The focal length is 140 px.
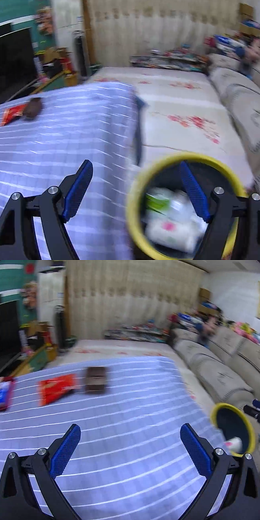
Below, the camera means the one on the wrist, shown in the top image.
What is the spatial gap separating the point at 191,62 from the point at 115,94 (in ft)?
7.26

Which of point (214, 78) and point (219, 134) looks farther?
point (214, 78)

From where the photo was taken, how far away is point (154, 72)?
2.02 metres

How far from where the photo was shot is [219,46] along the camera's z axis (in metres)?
1.47

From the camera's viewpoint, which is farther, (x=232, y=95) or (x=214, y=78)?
(x=214, y=78)

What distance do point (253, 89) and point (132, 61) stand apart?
2.01m

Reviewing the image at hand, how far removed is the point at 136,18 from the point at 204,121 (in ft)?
7.25

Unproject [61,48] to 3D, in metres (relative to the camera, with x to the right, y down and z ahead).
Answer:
(-1.152, -1.330, 1.846)

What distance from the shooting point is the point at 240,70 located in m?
1.31

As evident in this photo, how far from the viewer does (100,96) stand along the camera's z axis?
1.230 feet

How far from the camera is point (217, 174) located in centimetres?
25.2

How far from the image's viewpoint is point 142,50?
237.4 centimetres

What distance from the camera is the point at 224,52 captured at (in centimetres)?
143.0

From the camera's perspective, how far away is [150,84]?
5.492 ft

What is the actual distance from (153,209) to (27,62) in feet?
7.13

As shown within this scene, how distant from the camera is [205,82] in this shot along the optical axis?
1686 millimetres

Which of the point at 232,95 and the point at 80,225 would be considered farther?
the point at 232,95

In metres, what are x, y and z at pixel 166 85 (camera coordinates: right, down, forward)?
(0.446, -0.549, 1.630)

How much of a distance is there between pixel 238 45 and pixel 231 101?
1.18 meters

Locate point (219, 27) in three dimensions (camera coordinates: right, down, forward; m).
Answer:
(1.583, -1.835, 1.639)

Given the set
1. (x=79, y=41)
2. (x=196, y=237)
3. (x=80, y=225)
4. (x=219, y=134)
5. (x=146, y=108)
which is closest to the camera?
(x=80, y=225)

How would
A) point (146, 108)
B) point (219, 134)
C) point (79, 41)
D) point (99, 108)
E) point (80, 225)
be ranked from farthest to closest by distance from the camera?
point (79, 41)
point (146, 108)
point (219, 134)
point (99, 108)
point (80, 225)

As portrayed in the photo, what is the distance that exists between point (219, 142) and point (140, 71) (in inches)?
64.51
